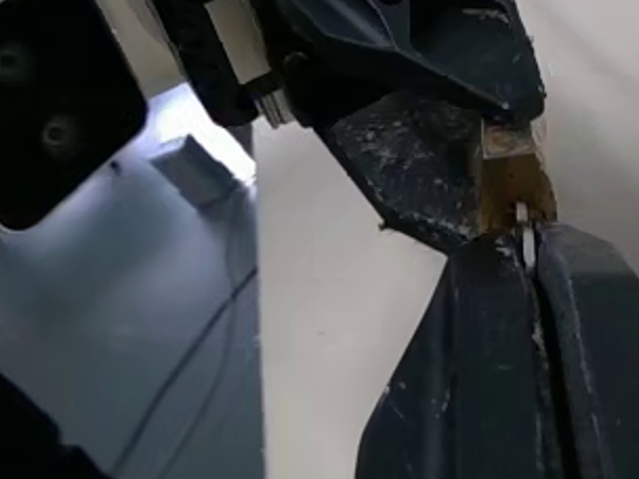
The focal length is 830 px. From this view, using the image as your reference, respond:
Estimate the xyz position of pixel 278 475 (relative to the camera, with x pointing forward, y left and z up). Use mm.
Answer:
(251, 11, -69)

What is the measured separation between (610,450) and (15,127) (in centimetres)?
13.0

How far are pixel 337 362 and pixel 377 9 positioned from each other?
0.16m

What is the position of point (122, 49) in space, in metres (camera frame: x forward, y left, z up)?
(0.168, 0.038, 0.038)

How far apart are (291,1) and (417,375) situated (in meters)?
0.08

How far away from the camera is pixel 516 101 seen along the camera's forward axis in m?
0.10

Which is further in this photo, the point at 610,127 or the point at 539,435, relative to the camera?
the point at 610,127

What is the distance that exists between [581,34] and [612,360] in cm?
24.8

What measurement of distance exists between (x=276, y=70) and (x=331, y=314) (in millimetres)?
135

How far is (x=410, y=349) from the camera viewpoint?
0.246 feet

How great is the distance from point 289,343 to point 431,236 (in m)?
0.16

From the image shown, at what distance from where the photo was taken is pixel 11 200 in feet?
0.53

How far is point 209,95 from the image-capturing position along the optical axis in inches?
6.83

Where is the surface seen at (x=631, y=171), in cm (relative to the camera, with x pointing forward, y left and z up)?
(23.3, -9.2, 2.0)

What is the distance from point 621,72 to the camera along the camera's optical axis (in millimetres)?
262

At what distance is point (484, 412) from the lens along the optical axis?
0.206ft

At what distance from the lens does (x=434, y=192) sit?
13.1cm

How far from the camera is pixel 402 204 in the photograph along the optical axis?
5.36 inches

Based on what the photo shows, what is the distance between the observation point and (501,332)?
69 millimetres
